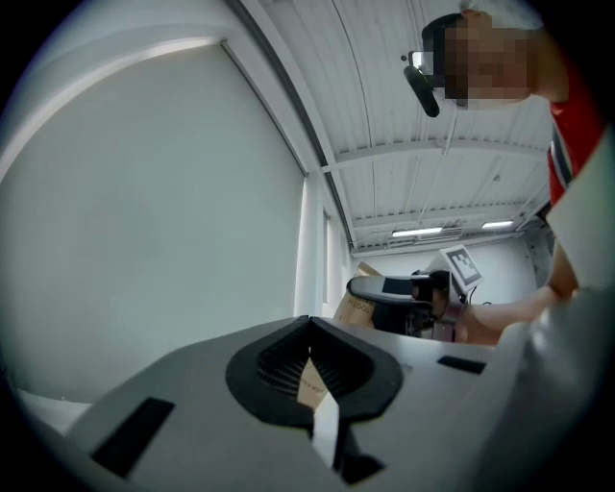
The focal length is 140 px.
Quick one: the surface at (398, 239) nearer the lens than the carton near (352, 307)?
No.

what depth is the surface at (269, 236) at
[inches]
Around 37.3 inches.

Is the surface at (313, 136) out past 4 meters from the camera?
No.

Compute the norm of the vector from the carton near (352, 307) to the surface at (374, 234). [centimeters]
Around 392.3 centimeters.

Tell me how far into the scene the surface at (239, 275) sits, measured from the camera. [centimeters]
Around 67.7 centimeters.

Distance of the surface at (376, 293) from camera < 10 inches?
Yes.

